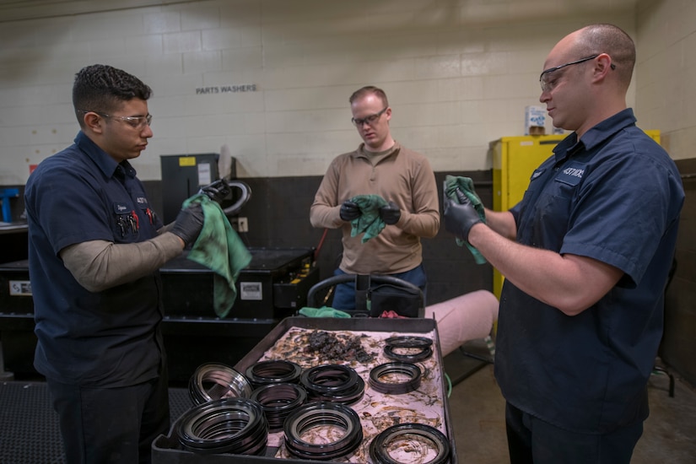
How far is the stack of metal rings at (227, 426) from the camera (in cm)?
96.3
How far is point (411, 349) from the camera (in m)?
1.50
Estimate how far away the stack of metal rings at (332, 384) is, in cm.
123.5
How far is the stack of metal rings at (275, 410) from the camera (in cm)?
115.0
